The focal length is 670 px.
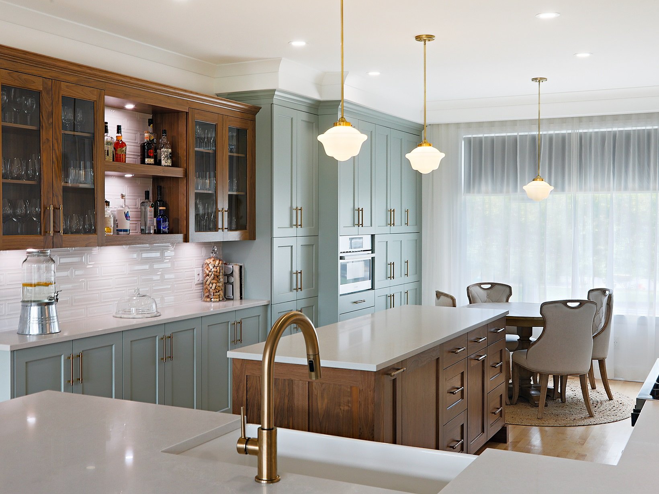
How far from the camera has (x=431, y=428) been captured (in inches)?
128

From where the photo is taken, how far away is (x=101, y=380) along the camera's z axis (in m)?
3.71

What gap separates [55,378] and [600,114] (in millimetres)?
5458

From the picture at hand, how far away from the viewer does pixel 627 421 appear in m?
5.14

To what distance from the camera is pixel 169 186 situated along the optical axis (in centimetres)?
467

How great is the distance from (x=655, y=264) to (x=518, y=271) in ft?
4.20

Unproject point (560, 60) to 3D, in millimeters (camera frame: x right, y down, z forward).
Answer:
(1758, -1416, 5166)

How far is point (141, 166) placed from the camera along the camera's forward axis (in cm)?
427

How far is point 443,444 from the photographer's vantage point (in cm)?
342

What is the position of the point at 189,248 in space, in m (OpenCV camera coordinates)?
(-1.09, 0.01, 5.22)

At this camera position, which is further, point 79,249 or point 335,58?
point 335,58

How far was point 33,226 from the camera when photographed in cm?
353

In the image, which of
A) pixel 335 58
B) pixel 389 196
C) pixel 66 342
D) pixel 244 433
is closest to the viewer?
pixel 244 433

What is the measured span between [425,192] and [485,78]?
6.06 feet

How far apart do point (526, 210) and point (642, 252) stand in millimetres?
1163

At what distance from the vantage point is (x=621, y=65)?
5.31m

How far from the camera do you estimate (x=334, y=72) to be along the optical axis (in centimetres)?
554

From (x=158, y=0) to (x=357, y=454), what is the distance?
285cm

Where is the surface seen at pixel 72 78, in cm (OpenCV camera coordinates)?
(-144, -94, 374)

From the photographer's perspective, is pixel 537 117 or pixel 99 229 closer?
pixel 99 229

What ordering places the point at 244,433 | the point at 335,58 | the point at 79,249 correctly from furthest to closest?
the point at 335,58 > the point at 79,249 > the point at 244,433

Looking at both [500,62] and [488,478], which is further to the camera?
[500,62]

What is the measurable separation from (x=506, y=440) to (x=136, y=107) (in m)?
3.32
